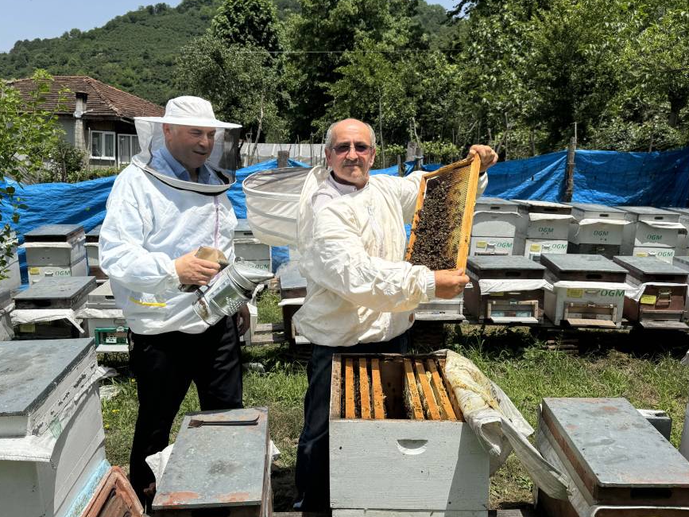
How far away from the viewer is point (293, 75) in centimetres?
2856

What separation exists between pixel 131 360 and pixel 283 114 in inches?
1155

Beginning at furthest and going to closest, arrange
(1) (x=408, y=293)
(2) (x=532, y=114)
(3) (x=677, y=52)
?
1. (2) (x=532, y=114)
2. (3) (x=677, y=52)
3. (1) (x=408, y=293)

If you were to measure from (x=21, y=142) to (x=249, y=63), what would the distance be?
17.0 m

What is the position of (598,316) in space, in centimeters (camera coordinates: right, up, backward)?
(214, -48, -491)

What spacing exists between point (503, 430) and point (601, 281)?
140 inches

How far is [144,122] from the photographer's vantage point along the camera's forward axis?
8.05 feet

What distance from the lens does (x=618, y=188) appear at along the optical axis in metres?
8.63

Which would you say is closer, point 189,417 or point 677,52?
point 189,417

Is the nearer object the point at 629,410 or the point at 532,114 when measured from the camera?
the point at 629,410

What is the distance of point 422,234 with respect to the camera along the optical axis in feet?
7.90

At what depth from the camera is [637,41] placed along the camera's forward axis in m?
9.71

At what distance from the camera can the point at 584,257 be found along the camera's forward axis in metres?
5.04

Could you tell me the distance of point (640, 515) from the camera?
1.78m

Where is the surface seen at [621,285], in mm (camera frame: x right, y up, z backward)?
(2263, -216, -4772)

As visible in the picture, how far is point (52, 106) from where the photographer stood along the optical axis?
20.7 meters

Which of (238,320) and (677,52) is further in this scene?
(677,52)

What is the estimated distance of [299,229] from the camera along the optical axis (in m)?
2.40

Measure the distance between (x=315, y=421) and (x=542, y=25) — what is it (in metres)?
10.8

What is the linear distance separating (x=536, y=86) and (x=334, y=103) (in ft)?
30.7

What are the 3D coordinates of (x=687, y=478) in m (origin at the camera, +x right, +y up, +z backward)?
(1.02, -0.65, -1.76)

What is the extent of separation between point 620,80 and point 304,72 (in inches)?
801

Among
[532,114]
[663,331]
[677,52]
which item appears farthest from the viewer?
[532,114]
